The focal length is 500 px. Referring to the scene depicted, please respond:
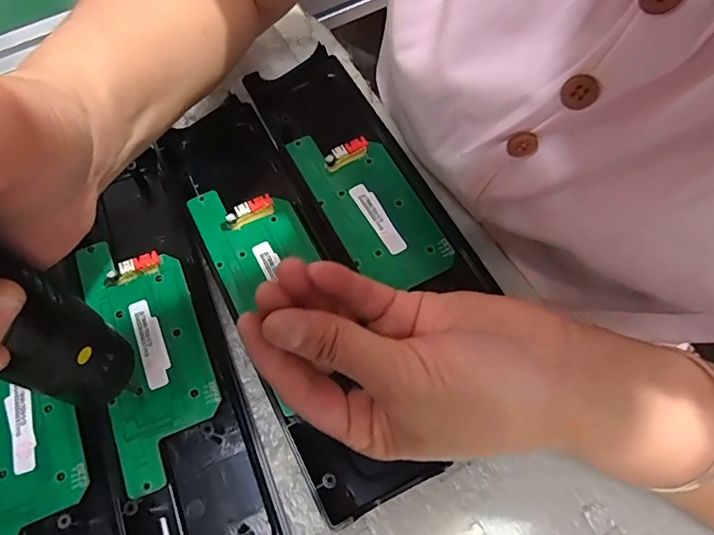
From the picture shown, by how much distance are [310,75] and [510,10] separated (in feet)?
0.601

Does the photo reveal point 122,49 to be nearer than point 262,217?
Yes

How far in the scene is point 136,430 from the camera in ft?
0.776

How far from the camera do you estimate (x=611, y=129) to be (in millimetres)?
180

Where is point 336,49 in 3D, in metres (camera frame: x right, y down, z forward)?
(-0.016, -0.160, 0.365)

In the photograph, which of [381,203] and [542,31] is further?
[381,203]

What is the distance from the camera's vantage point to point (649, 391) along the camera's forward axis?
186 millimetres

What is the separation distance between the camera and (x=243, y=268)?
274 millimetres

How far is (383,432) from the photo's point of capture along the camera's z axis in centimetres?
19.3

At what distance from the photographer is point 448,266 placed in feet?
0.919

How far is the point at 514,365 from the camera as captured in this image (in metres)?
0.180

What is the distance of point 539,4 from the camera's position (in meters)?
0.176

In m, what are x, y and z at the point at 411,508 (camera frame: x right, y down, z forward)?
(0.025, 0.114, 0.238)

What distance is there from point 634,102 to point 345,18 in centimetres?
37.4

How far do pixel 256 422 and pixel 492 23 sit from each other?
206mm

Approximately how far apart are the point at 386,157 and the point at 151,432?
202mm

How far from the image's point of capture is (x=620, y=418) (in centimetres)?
17.9

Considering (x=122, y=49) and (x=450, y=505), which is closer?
(x=122, y=49)

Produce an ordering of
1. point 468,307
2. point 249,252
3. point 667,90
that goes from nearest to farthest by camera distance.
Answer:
point 667,90 → point 468,307 → point 249,252

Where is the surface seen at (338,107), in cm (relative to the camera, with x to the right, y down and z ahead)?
(-1.3, -10.6, 33.1)

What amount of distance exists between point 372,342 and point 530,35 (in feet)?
0.396

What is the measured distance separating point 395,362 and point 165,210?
7.23 inches

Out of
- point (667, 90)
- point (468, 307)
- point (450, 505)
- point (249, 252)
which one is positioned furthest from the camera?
point (249, 252)
